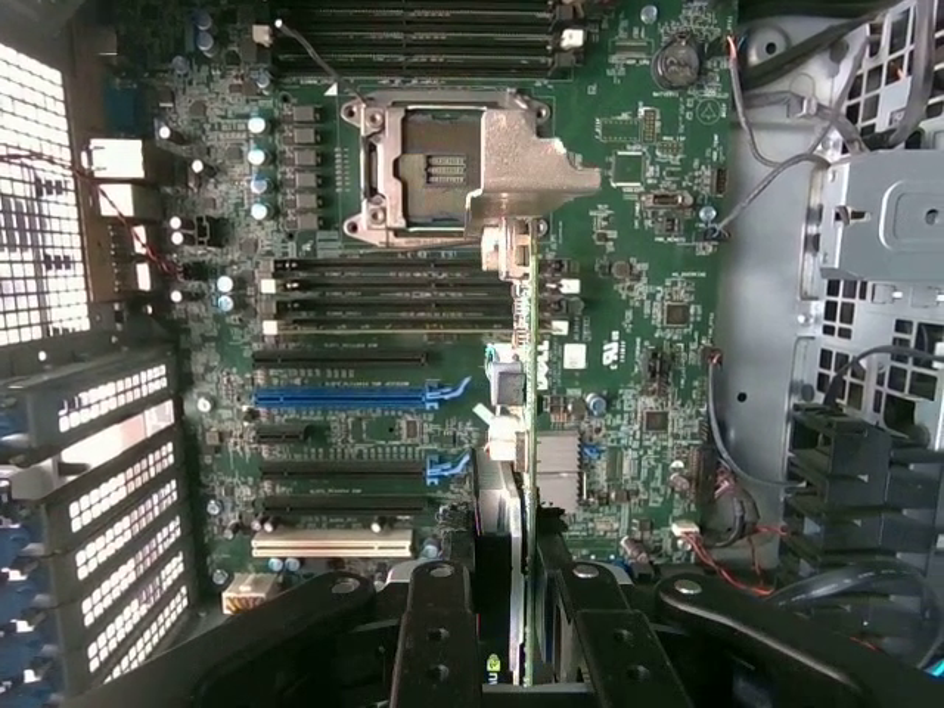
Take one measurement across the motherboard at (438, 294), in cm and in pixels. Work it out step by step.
Actual span ≈ 28.0 cm
Endpoints: (168, 294), (714, 294)
Apparent span = 714 - 168 = 546 px
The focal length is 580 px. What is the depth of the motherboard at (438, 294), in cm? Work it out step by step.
Distance from the camera = focal length × actual span / apparent span = 580 × 28.0 / 546 = 29.7 cm
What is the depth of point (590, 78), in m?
0.286
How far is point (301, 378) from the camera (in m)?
0.308
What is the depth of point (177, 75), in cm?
28.2
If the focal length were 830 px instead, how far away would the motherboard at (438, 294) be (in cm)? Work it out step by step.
Distance from the camera = focal length × actual span / apparent span = 830 × 28.0 / 546 = 42.6 cm
